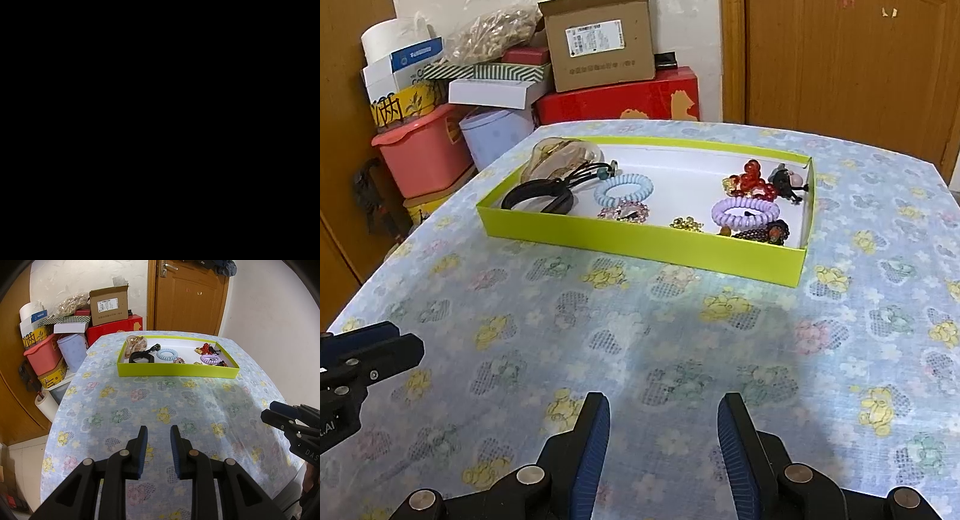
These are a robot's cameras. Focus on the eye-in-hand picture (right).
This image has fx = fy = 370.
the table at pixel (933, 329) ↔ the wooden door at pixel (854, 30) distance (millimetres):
1011
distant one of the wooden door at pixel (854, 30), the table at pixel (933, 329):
wooden door
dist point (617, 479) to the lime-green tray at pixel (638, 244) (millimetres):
161
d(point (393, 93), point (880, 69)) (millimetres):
1338
